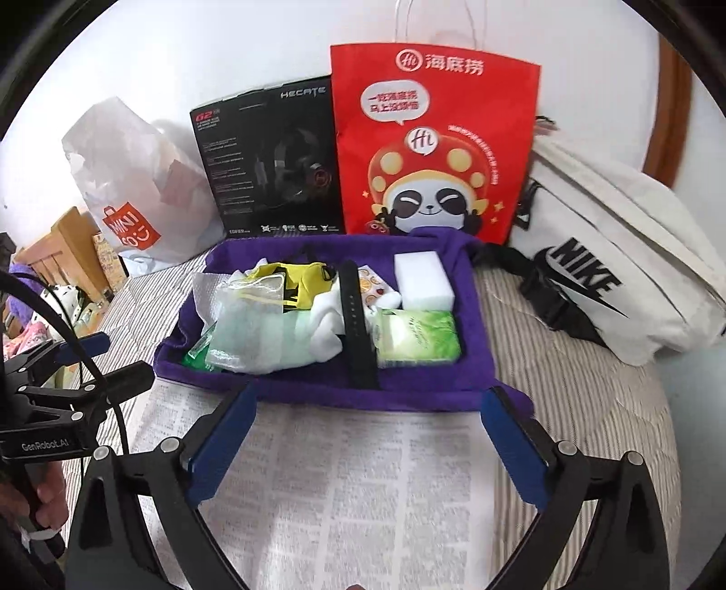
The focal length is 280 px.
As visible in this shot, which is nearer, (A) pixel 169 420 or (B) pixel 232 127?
(A) pixel 169 420

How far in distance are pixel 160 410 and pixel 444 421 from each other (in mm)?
292

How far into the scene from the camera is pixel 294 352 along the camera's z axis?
0.24 meters

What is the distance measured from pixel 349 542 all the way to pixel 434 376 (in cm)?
16.4

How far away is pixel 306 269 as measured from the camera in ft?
0.94

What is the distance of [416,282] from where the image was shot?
0.939 ft

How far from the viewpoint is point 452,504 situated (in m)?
0.17

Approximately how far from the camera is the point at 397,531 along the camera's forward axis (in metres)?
0.16

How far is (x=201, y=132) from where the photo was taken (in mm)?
276

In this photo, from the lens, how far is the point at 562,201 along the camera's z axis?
249 mm

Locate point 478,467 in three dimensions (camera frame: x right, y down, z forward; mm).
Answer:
(91, 131, 191)

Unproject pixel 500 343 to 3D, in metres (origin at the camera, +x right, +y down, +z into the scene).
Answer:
(0.142, 0.038, 0.277)

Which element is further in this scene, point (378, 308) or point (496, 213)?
point (496, 213)

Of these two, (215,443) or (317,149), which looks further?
(317,149)

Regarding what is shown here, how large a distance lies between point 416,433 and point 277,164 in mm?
352

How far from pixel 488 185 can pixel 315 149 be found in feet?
0.71

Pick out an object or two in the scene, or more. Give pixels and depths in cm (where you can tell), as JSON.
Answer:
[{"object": "green tissue pack", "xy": [417, 336], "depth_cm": 24.6}, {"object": "yellow pouch", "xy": [303, 277], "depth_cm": 27.8}, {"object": "purple towel", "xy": [427, 385], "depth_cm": 24.2}, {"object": "mesh pouch", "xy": [245, 317]}, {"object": "white sponge", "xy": [422, 281], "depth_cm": 28.7}, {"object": "newspaper", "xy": [363, 499], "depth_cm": 18.2}]

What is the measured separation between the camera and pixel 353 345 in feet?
0.85
